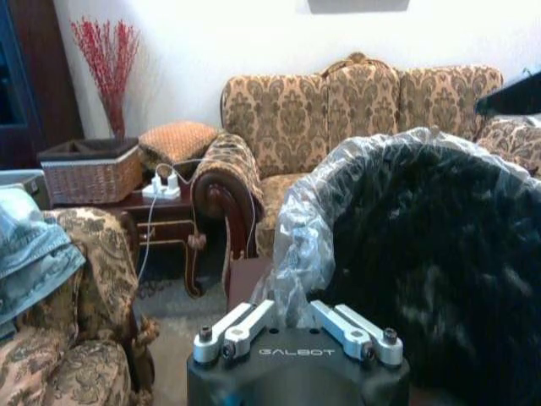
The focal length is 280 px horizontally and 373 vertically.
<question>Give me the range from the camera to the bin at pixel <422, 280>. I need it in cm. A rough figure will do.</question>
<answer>26 cm</answer>
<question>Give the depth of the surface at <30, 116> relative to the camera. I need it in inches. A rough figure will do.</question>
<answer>69 in</answer>
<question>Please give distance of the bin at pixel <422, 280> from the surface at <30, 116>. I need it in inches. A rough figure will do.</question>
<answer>91 in</answer>
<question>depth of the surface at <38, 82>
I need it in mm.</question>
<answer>1762 mm</answer>
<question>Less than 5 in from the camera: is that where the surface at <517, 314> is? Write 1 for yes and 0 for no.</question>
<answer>0</answer>
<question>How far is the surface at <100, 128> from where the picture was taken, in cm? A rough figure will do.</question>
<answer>219 cm</answer>
